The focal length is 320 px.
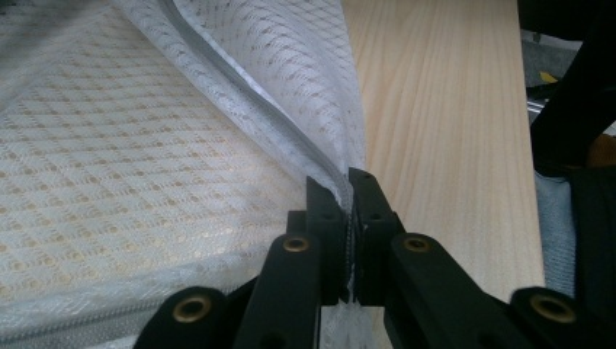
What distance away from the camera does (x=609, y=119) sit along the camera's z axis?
0.986 ft

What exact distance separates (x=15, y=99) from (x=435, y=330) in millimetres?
176

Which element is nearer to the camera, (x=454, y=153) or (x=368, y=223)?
(x=368, y=223)

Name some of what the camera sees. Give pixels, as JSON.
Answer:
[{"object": "mesh bag", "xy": [146, 181]}]

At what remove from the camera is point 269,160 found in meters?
0.12

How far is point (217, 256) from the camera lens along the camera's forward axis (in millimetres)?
91

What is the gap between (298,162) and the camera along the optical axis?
0.366 feet

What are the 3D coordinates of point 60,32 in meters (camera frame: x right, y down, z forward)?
(-0.121, -0.069, 0.153)

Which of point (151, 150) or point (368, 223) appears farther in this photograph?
point (151, 150)

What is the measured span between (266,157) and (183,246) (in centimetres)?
4.3

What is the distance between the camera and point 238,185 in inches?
4.15

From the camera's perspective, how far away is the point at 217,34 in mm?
149

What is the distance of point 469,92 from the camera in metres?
0.15

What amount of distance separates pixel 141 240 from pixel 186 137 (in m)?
0.04

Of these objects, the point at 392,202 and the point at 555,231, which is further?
the point at 555,231

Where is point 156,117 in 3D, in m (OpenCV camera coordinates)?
(-0.066, -0.025, 0.139)

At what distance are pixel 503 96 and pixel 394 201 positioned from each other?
0.286 ft

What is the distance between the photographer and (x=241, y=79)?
13.5 centimetres
